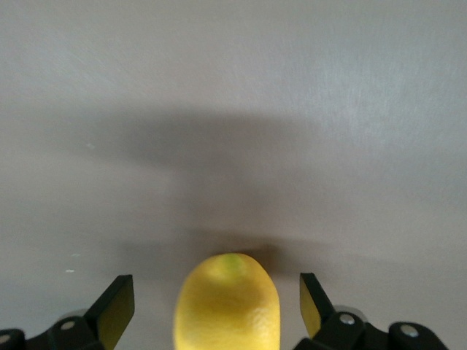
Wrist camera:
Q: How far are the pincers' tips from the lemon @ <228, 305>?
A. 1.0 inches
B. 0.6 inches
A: A
